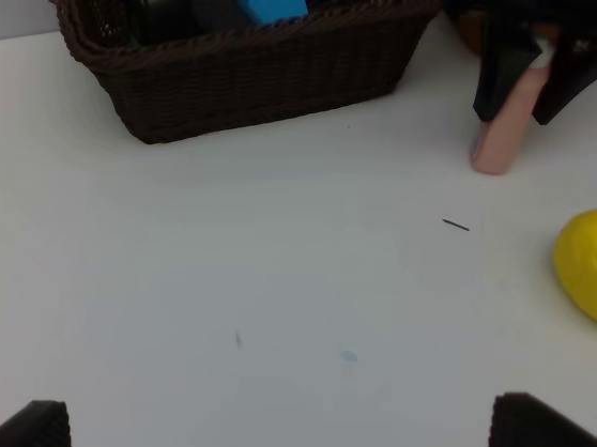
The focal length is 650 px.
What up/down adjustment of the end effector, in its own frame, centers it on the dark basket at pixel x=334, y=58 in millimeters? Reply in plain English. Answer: Looks like 22 millimeters up.
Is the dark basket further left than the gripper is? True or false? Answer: False.
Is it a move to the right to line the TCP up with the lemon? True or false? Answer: True.
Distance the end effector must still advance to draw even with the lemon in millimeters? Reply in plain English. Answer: 288 millimeters more.
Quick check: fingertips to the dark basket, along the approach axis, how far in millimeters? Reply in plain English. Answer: Roughly 424 millimeters.
